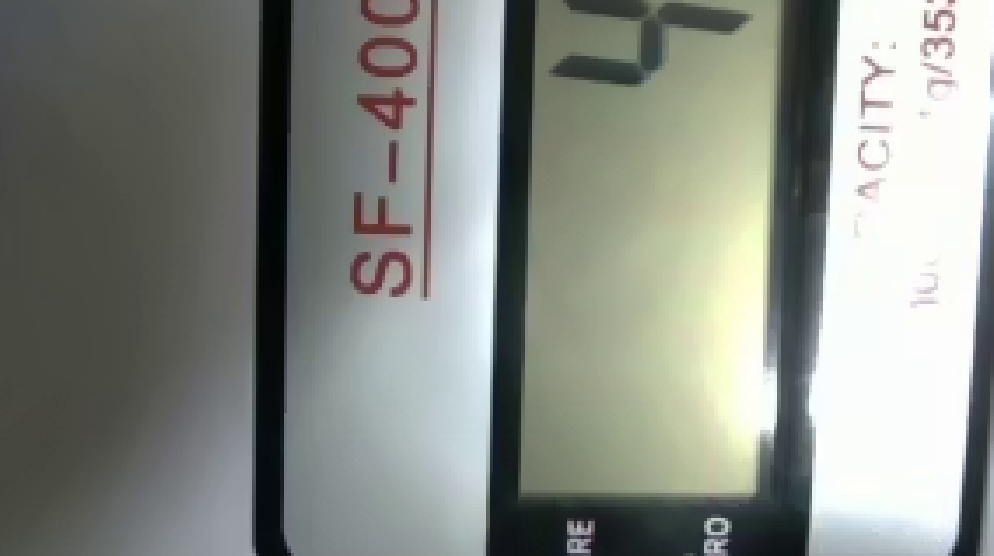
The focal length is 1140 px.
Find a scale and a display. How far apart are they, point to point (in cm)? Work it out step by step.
Scale: pixel (57, 106), depth ≈ 8.5 cm
Display: pixel (656, 145), depth ≈ 8.7 cm
Gap in the image plane ≈ 4.5 cm
Depth gap = 8.7 − 8.5 = 0.2 cm
Total distance = √(gap in the image plane² + depth gap²) = √(4.5² + 0.2²) = 4.5 cm
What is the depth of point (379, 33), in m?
0.09
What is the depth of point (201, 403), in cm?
8.7
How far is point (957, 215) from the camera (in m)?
0.09
